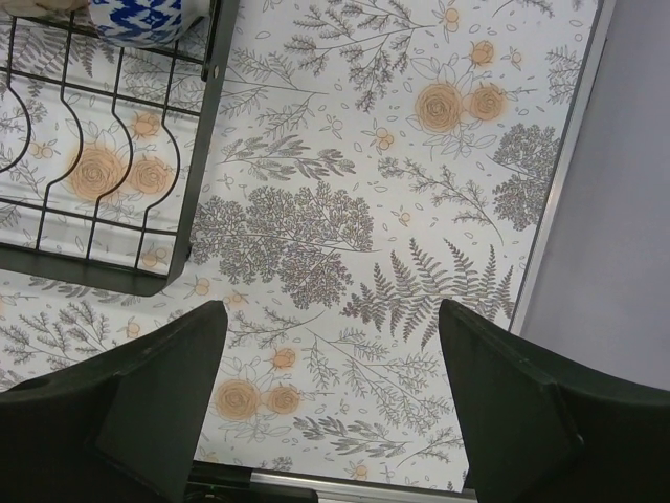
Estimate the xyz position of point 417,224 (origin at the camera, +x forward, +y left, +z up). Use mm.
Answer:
(352, -70, 27)

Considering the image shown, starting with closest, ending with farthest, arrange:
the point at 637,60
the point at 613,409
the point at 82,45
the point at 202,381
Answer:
the point at 613,409 → the point at 202,381 → the point at 82,45 → the point at 637,60

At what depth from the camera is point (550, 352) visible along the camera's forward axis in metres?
0.10

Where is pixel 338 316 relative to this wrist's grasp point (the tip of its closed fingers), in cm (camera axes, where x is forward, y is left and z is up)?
(21.0, -0.4, -3.4)

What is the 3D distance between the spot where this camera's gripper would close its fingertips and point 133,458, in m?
0.08

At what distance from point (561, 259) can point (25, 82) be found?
0.46m

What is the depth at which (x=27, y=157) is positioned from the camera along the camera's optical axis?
0.31 metres

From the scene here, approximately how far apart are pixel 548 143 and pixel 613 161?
0.05m

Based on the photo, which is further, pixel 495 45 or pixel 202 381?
pixel 495 45

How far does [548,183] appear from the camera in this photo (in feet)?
1.17

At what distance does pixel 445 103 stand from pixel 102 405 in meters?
0.33

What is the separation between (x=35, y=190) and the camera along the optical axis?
0.32 meters

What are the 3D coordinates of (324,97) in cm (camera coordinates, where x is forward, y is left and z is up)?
(32.7, 0.9, 12.6)

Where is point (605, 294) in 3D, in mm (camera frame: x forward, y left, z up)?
(320, -213, -31)

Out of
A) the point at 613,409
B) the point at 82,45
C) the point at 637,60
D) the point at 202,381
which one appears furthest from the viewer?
the point at 637,60

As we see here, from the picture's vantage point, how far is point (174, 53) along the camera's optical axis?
28.9 cm

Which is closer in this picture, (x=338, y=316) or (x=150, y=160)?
(x=150, y=160)

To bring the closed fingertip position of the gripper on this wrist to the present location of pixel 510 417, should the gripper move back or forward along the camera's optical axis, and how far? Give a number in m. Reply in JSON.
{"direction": "back", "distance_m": 0.060}

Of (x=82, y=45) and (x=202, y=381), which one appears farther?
(x=82, y=45)

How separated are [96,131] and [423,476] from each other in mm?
417

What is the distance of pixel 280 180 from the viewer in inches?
13.18

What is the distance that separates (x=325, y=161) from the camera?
0.34 metres

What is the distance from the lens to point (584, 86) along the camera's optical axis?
34.5 centimetres

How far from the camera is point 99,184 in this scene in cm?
32.2

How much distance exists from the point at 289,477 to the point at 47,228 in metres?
0.30

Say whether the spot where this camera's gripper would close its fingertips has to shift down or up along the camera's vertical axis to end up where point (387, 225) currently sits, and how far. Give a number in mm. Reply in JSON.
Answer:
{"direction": "up", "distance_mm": 45}
